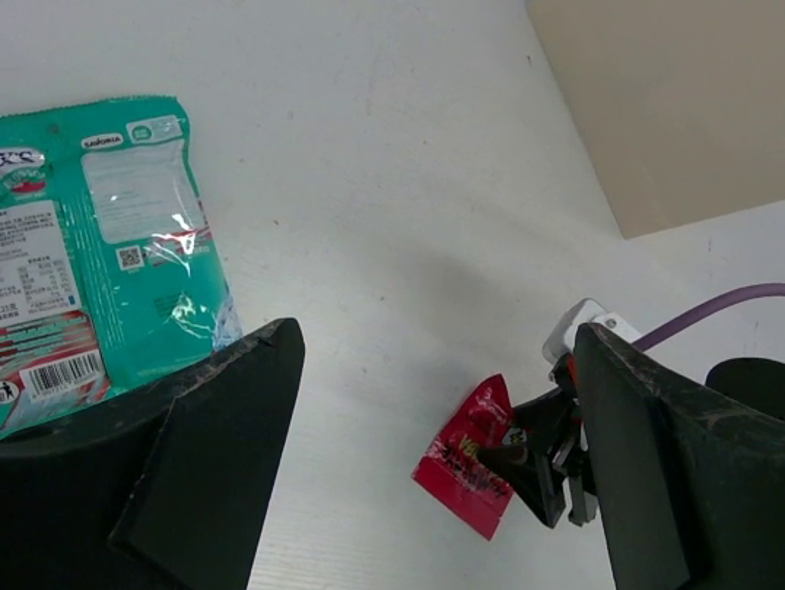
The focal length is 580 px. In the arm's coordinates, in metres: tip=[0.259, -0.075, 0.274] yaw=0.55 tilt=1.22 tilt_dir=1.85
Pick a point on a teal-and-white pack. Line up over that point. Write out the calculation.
Teal-and-white pack: pixel (114, 294)
Where the gripper would land: (202, 380)
Error right in the image ~ -0.056 m
Error up in the image ~ 0.043 m
Image right, in the arm's axes = (cos(yaw), sin(yaw)) = (cos(0.55), sin(0.55)) = (0.853, 0.523)
Image up, in the arm's axes = (-sin(yaw), cos(yaw)) = (-0.523, 0.853)
Move = error right * image right + error up * image up = -0.056 * (0.853, 0.523) + 0.043 * (-0.523, 0.853) = (-0.070, 0.007) m
Target = tip + move = (0.259, -0.075) + (-0.070, 0.007) = (0.189, -0.068) m
Length of the move = sqrt((-0.070)**2 + 0.007**2) = 0.070 m
Already lined up (within 0.02 m)? 0.070 >= 0.02, so no
